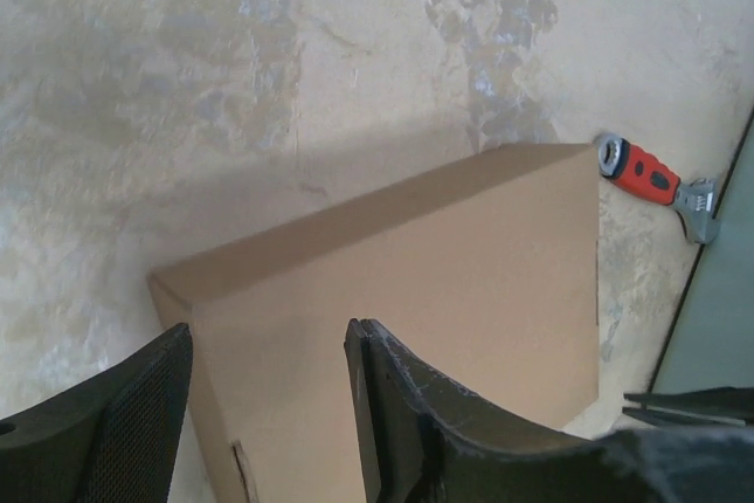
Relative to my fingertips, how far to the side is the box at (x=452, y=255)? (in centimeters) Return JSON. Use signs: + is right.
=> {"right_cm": 8.1}
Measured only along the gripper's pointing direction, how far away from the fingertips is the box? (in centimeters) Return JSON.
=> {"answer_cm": 7.9}
